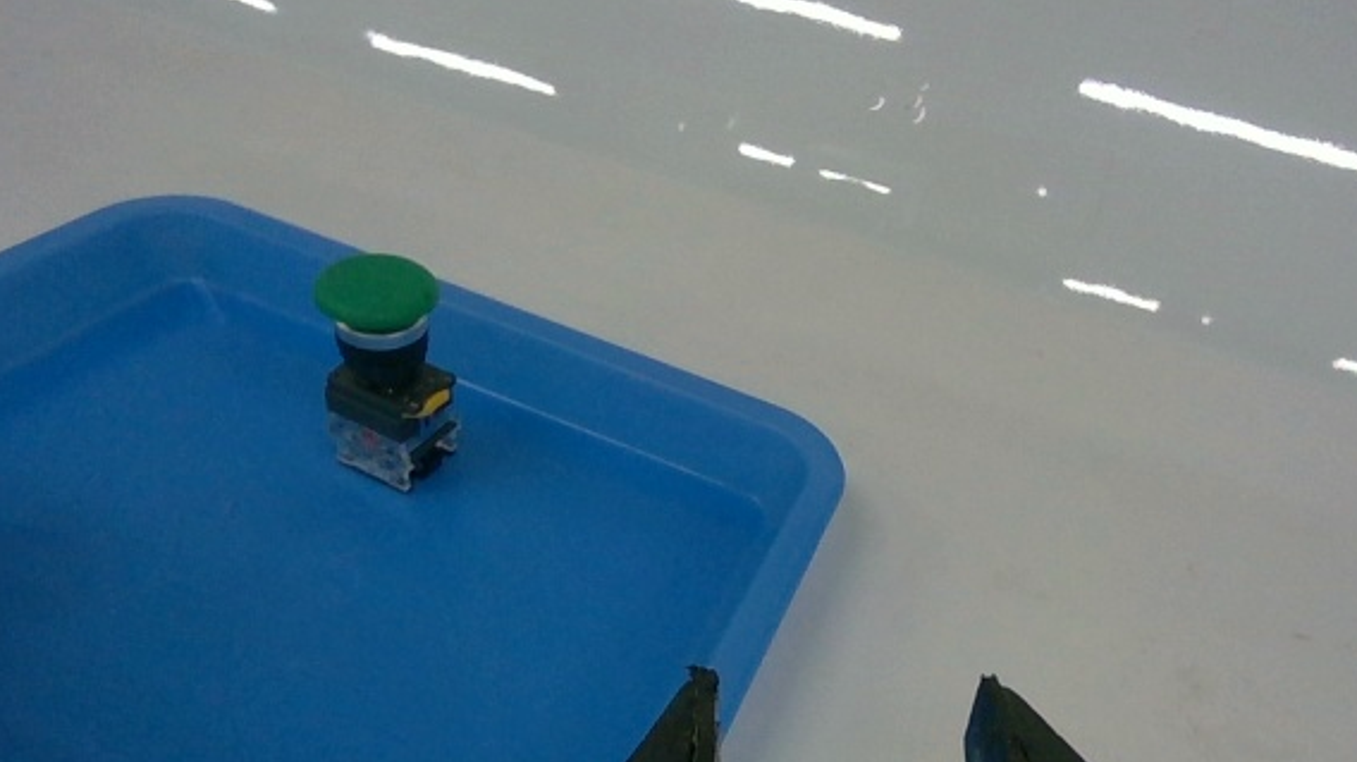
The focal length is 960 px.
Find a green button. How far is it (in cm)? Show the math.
Location: (383, 295)
Edge pixels: (316, 293), (438, 293)
Apparent size = 438 − 316 = 122 px
Physical size ≈ 3.6 cm
Distance = focal length × physical size ÷ apparent size = 960 × 3.6 ÷ 122 = 28.3 cm
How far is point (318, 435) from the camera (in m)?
0.355
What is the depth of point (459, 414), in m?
0.376
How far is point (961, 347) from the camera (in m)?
0.480
